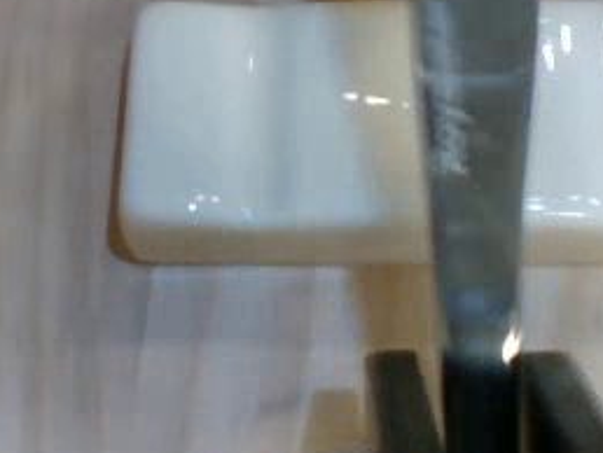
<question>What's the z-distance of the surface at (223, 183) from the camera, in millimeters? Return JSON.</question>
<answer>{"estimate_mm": 230}</answer>
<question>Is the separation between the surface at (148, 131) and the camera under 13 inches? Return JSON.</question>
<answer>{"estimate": true}</answer>
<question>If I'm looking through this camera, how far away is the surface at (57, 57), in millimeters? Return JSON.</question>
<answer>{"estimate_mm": 255}</answer>
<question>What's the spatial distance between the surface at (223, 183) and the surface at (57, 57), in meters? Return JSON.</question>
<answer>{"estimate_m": 0.046}</answer>
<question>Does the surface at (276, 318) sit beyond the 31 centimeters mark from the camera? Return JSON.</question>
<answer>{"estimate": false}</answer>
